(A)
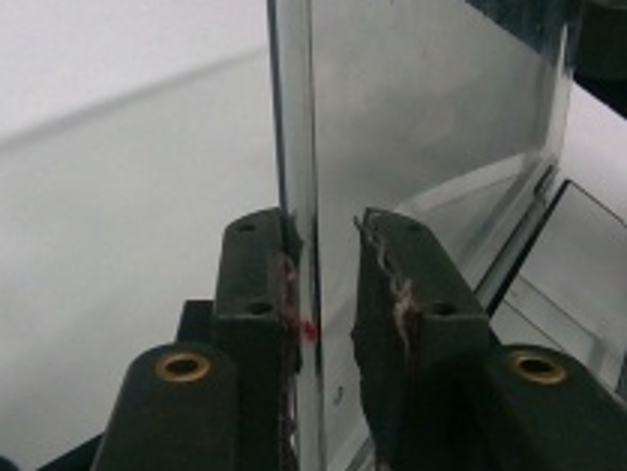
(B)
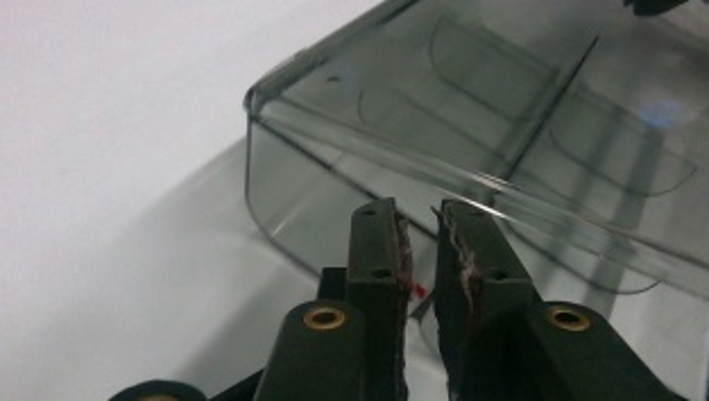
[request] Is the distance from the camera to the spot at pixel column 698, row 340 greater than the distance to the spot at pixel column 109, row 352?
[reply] Yes.
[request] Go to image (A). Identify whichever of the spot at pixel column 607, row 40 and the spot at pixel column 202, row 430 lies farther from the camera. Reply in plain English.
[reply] My answer is the spot at pixel column 607, row 40.
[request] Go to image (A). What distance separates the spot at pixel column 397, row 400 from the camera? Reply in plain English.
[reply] The camera is 8.1 centimetres from the spot at pixel column 397, row 400.
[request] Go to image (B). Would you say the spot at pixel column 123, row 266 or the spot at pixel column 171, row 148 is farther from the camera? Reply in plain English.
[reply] The spot at pixel column 171, row 148.
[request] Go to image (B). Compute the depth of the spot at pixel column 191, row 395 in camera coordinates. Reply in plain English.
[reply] Around 6.0 centimetres.
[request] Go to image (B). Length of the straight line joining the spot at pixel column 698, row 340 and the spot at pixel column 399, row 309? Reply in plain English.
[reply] Straight line: 14.7 centimetres.
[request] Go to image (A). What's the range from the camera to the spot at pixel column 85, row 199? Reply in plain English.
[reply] Roughly 19.3 centimetres from the viewpoint.
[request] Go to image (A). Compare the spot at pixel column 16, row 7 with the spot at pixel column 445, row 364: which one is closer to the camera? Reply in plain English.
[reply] The spot at pixel column 445, row 364, I think.
